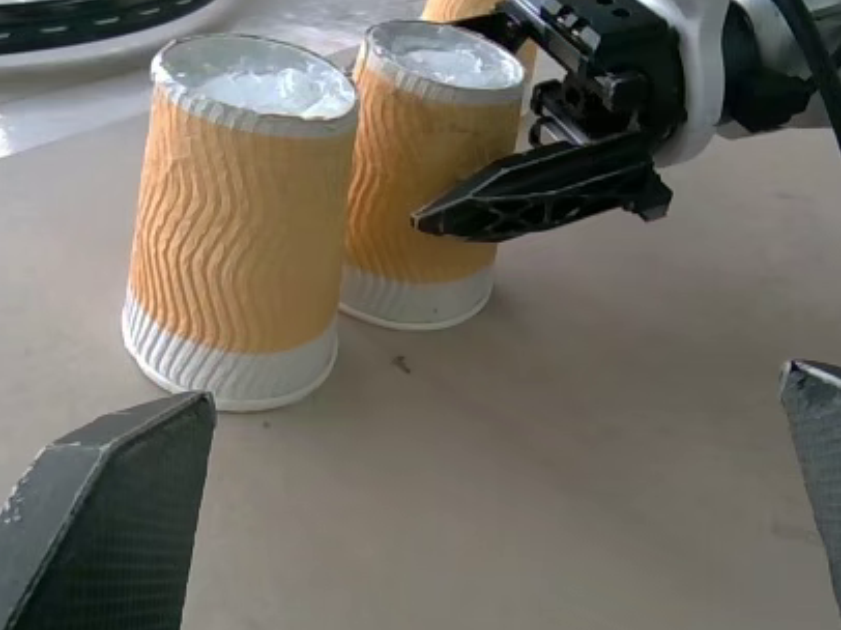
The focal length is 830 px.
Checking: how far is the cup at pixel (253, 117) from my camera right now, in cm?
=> 19.5 cm.
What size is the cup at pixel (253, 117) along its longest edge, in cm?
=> 10.3 cm.
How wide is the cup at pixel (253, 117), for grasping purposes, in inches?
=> 2.2 in.
